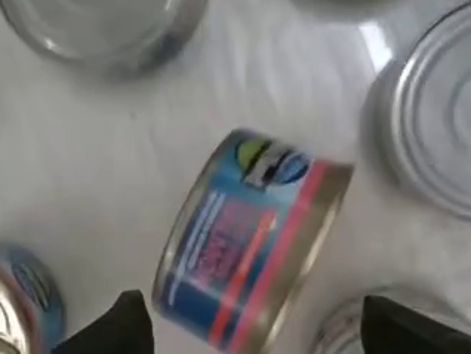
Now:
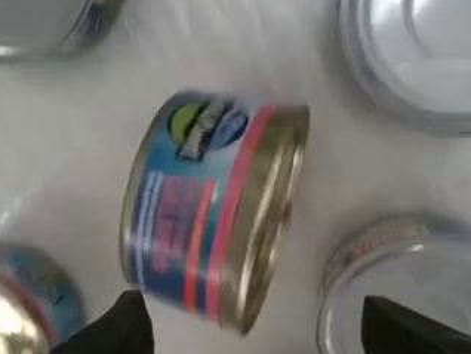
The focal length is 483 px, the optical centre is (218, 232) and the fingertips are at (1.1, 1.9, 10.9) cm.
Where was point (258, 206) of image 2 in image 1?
[310, 247]
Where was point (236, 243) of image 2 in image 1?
[281, 280]
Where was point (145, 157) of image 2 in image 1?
[209, 177]
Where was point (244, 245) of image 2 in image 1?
[290, 283]
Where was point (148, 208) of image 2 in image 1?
[204, 224]
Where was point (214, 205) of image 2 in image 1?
[269, 235]
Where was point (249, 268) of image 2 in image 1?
[286, 308]
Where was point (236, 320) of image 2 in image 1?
out of view
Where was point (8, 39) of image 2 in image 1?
[71, 39]
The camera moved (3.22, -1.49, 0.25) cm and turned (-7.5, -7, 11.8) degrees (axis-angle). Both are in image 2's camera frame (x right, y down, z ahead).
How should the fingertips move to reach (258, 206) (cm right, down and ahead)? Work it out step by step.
In image 1: (310, 247)
Lens distortion: small
Without the rotation = (310, 247) rotated by (7.5, 7, -11.8) degrees = (368, 157)
Parallax in x = 368 - 258 = 110 px
Pixels from centre = 368 - 218 = 150 px
Depth = (focal length * move right - pixels from centre * move ahead) / parallax = (483 * 3.22 - 150 * 0.25) / 110 = (1555.26 - 37.5) / 110 = 1517.76 / 110 = 13.8 cm
Right of the camera = (x - centre x) * depth / focal length = (258 - 218) * 13.8 / 483 = 1.1 cm
Down from the camera = (y - centre y) * depth / focal length = (206 - 232) * 13.8 / 483 = -0.7 cm
From the fingertips = (right, down, depth) - fingertips = (1.1, -0.7, 13.8) - (1.1, 1.9, 10.9) = (0.0, -2.6, 2.9) cm
Between the fingers? no
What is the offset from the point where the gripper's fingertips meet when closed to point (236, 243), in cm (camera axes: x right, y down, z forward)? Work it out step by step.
In image 1: (281, 280)
Lens distortion: small
Without the rotation = (281, 280) rotated by (7.5, 7, -11.8) degrees = (344, 197)
Parallax in x = 344 - 236 = 108 px
Pixels from centre = 344 - 218 = 126 px
Depth = (focal length * move right - pixels from centre * move ahead) / parallax = (483 * 3.22 - 126 * 0.25) / 108 = (1555.26 - 31.5) / 108 = 1523.76 / 108 = 14.1 cm
Right of the camera = (x - centre x) * depth / focal length = (236 - 218) * 14.1 / 483 = 0.5 cm
Down from the camera = (y - centre y) * depth / focal length = (243 - 232) * 14.1 / 483 = 0.3 cm
From the fingertips = (right, down, depth) - fingertips = (0.5, 0.3, 14.1) - (1.1, 1.9, 10.9) = (-0.6, -1.6, 3.2) cm
Between the fingers? no
